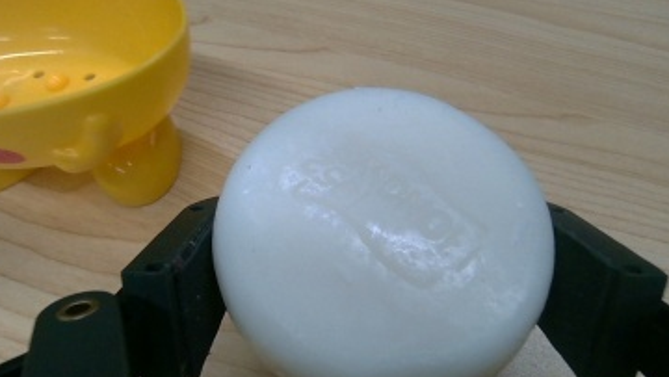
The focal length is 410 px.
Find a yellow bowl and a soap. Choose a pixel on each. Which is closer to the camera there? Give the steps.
Yellow bowl: pixel (65, 54), depth ≈ 15.1 cm
Soap: pixel (383, 240), depth ≈ 6.9 cm
Depths: 6.9 < 15.1
Answer: soap
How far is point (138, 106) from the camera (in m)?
0.114
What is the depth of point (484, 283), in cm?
6.7
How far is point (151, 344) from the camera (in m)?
0.068
